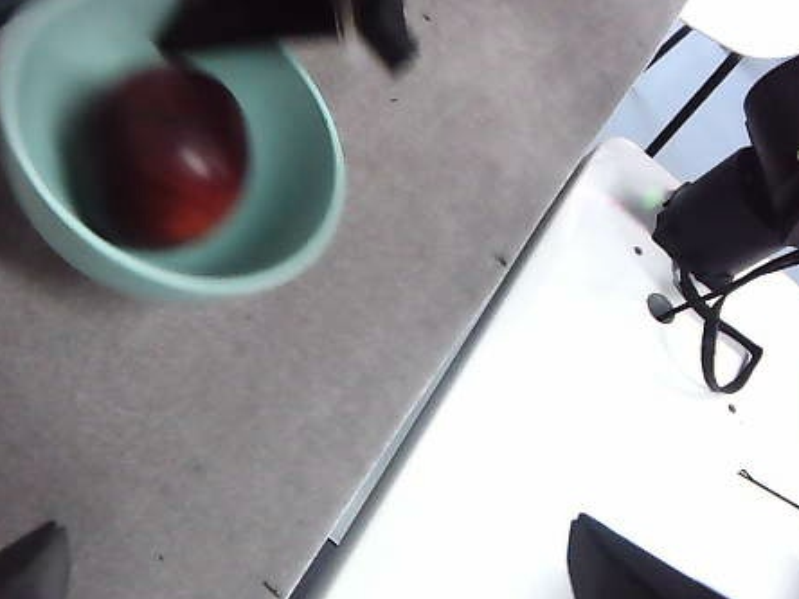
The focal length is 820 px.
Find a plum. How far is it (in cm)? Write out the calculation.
Pixel: (168, 155)
Endpoints: (145, 70), (198, 239)
Span in pixels = √((198 - 145)² + (239 - 70)²) = 177 px
True span ≈ 6.5 cm
Distance = focal length × true span / span in pixels = 820 × 6.5 / 177 = 30.1 cm
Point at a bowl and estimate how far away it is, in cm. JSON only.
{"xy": [292, 218], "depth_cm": 34.3}
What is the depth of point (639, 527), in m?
0.41
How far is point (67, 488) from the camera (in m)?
0.30
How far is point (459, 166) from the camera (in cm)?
45.4
